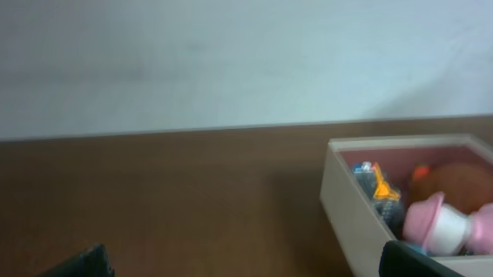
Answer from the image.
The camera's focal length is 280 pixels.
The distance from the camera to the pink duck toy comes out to 24.6 centimetres.
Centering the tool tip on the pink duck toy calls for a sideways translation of 21.1 centimetres to the right.
